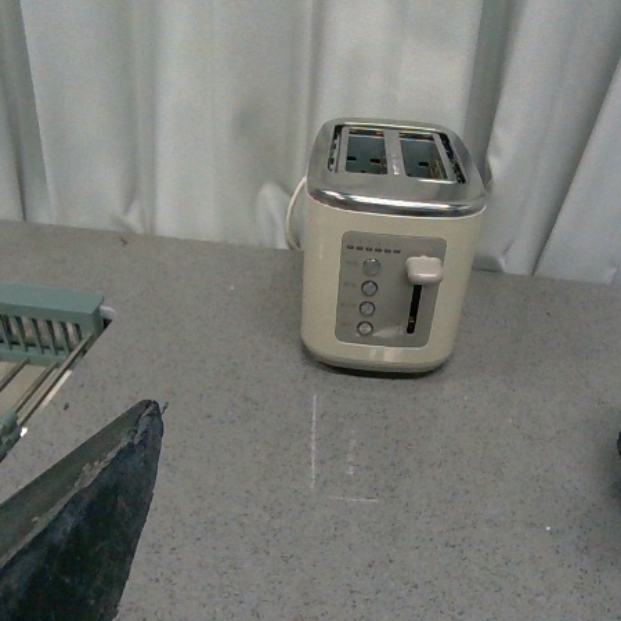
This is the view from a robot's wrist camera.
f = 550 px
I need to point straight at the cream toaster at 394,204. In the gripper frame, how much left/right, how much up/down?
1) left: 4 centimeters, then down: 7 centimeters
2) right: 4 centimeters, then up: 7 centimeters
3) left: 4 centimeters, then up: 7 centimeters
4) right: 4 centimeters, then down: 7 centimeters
4
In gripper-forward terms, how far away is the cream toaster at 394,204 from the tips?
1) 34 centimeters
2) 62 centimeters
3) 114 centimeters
1
